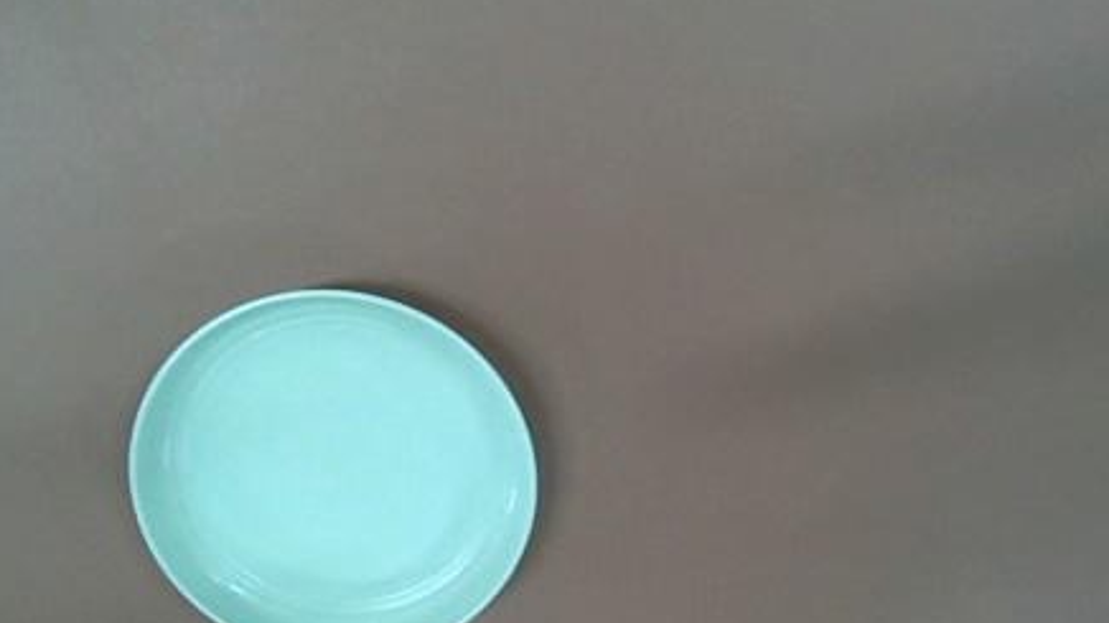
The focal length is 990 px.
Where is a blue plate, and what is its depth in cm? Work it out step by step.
Location: (337, 471)
Edge pixels: (130, 475), (535, 475)
Size in pixels = 535 - 130 = 405 px
Actual size: about 19.8 cm
Distance = focal length * actual size / size in pixels = 990 * 19.8 / 405 = 48.4 cm
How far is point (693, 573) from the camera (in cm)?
53.4
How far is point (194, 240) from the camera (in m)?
0.461
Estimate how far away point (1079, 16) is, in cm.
44.0
